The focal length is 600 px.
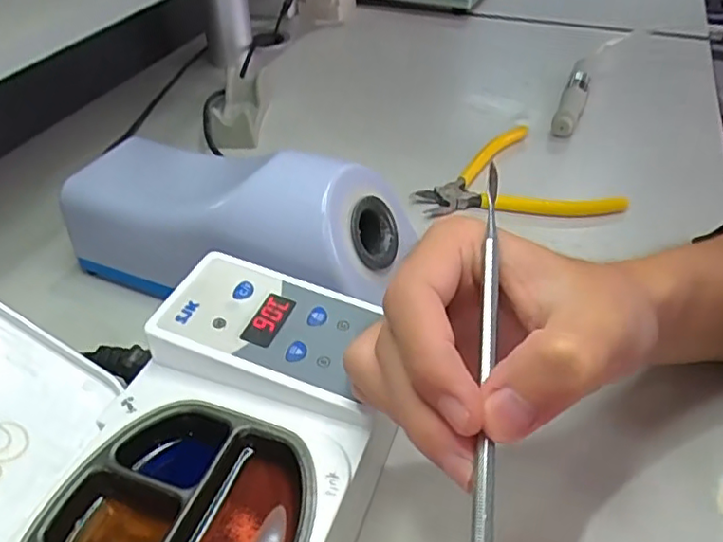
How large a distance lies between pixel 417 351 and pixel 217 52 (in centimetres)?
59.8

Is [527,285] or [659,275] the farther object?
[659,275]

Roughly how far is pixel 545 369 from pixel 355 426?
4.14 inches

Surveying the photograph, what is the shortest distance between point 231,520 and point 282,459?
0.099 feet

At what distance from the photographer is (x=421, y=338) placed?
0.568 feet

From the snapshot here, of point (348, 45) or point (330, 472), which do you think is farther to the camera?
point (348, 45)

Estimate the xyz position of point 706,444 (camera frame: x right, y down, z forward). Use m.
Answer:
(0.168, 0.085, 0.292)

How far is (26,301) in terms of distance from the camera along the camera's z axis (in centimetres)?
38.1

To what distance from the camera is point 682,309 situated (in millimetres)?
245

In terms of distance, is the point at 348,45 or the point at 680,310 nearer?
the point at 680,310

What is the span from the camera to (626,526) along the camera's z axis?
0.864 ft

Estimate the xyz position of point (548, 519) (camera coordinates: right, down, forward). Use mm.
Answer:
(83, 110, 265)

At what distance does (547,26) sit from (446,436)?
76.6 centimetres

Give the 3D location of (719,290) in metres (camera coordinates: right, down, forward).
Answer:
(0.155, 0.008, 0.260)

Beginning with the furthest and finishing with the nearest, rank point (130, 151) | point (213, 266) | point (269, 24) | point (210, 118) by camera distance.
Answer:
point (269, 24)
point (210, 118)
point (130, 151)
point (213, 266)

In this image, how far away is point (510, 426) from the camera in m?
0.164

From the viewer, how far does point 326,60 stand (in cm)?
86.2

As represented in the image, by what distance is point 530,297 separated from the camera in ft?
0.654

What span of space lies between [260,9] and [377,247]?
621 mm

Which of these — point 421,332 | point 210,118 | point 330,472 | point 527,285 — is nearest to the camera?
point 421,332

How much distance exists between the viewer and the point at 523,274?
204 mm

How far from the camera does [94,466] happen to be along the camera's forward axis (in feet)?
0.748

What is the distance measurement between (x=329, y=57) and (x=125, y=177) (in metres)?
0.562
